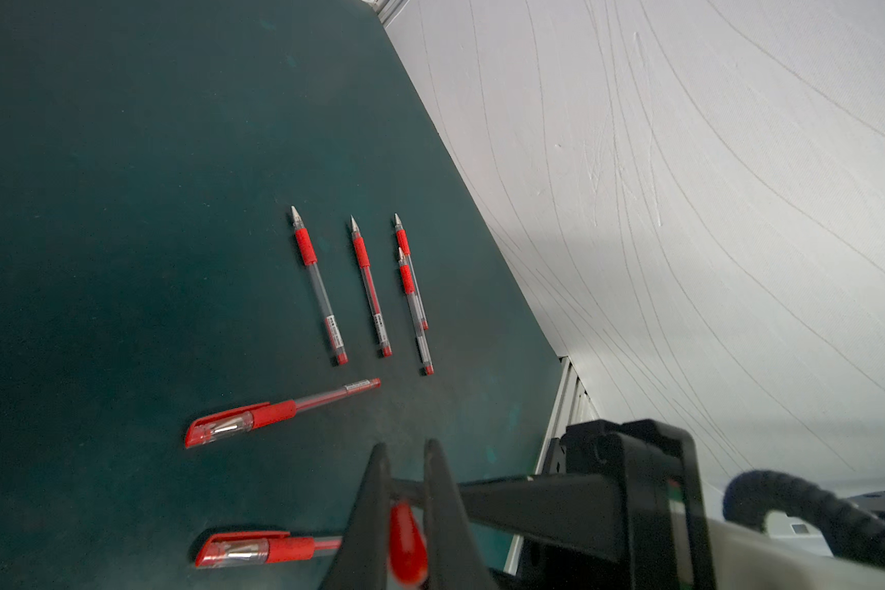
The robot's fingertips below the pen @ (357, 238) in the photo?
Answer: yes
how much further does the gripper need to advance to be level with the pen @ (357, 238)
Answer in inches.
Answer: 10.3
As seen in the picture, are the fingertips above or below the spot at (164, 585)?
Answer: above
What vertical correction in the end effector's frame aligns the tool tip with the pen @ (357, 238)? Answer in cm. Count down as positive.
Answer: 4.0
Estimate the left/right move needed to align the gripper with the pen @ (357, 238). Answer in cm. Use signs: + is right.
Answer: -4.5
